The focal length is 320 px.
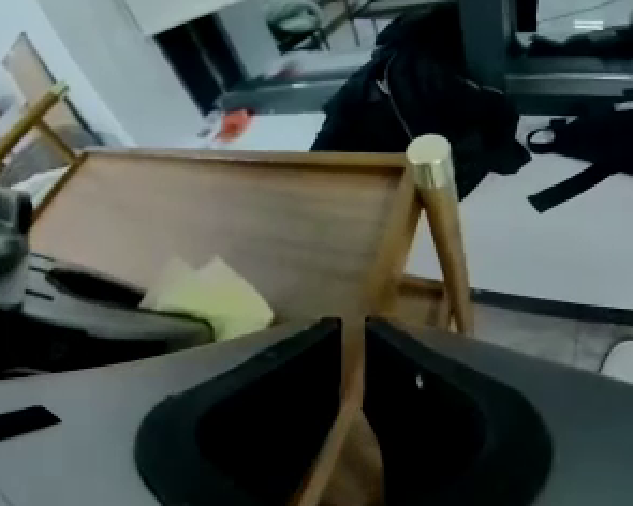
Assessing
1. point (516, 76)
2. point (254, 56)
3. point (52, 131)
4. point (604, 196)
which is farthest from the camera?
point (254, 56)

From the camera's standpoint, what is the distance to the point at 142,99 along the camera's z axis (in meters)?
0.843

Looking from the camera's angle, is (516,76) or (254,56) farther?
(254,56)

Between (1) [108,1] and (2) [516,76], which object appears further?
(1) [108,1]

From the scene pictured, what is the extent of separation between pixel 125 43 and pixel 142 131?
264 mm

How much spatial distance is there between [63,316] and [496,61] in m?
0.638

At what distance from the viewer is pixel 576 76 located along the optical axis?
0.478 meters

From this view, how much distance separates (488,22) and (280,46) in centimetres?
116.5

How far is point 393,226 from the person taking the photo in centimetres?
18.6

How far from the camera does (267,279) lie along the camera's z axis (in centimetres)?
22.6

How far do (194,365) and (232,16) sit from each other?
1265 millimetres

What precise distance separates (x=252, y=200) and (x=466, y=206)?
384 millimetres

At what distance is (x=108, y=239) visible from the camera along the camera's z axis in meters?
0.350

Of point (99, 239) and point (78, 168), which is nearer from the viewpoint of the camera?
point (99, 239)

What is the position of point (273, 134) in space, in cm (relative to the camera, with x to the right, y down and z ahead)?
(-12.5, -32.5, 85.8)

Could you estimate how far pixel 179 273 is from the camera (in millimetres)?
186

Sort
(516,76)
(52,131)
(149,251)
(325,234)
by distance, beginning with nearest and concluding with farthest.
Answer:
(325,234), (149,251), (52,131), (516,76)

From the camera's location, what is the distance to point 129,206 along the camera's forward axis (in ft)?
1.192

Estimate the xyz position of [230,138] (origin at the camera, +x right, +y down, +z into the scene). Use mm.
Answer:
(-268, -338, 934)

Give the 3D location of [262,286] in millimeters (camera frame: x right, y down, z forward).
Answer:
(-36, 23, 225)

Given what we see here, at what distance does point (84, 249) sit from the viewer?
0.362m

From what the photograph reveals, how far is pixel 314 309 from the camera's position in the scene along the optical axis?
0.197 meters

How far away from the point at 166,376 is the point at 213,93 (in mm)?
1153
